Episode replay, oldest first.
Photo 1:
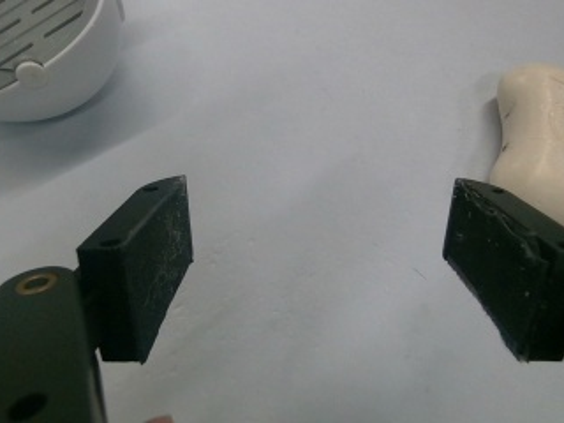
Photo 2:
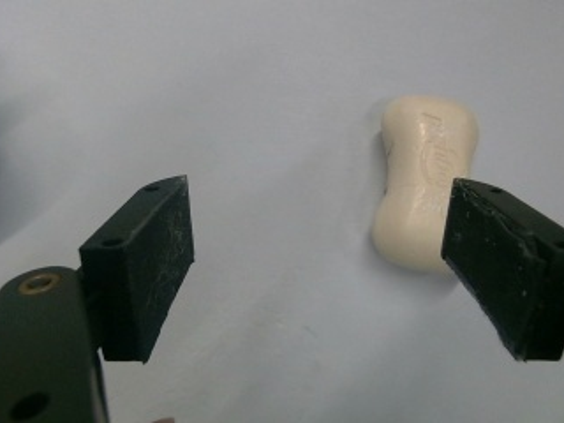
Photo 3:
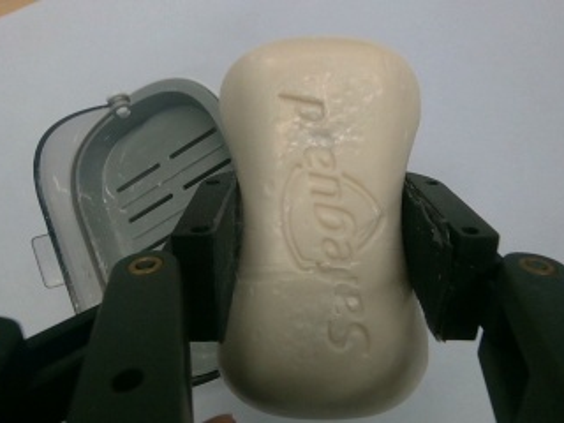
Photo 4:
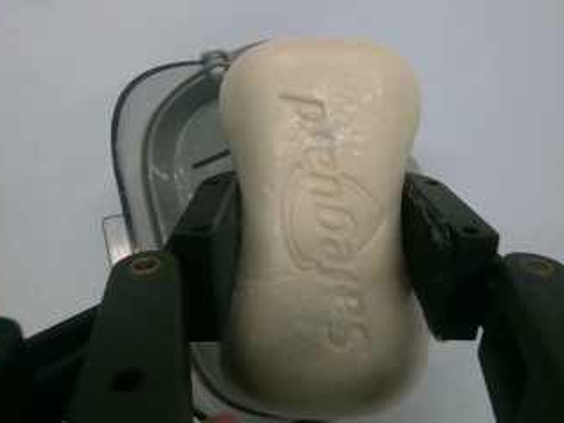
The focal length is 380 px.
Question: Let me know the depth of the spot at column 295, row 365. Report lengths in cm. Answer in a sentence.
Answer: Its depth is about 9.0 centimeters.

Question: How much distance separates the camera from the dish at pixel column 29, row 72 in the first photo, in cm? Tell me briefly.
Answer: 14.1 centimeters.

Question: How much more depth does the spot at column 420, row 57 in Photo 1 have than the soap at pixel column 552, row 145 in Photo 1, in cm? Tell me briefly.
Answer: 5.8 centimeters behind.

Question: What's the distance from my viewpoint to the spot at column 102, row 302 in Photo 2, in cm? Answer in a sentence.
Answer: The depth is 7.5 centimeters.

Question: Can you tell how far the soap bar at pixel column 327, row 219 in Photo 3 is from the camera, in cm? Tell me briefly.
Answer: Roughly 9.4 centimeters from the viewpoint.

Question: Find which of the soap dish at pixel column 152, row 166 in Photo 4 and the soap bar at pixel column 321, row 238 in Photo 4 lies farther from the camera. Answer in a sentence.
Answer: The soap dish, it's more distant.

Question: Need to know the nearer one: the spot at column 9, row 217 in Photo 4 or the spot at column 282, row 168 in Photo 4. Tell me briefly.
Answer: Going with the spot at column 282, row 168 in Photo 4.

